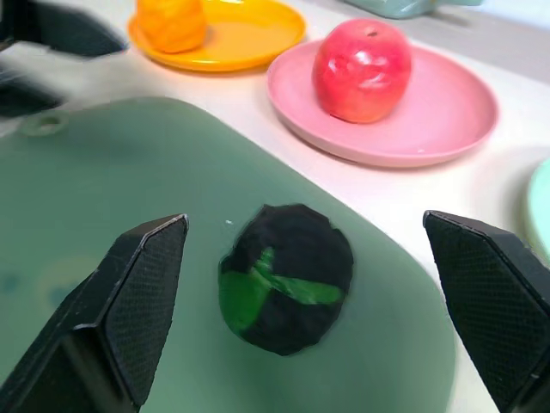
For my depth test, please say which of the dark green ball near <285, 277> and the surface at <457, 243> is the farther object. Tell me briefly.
the dark green ball near <285, 277>
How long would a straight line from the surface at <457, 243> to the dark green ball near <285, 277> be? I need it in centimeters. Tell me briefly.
About 6.8 centimetres.
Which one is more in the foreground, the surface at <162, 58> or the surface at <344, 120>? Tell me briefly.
The surface at <344, 120>, it seems.
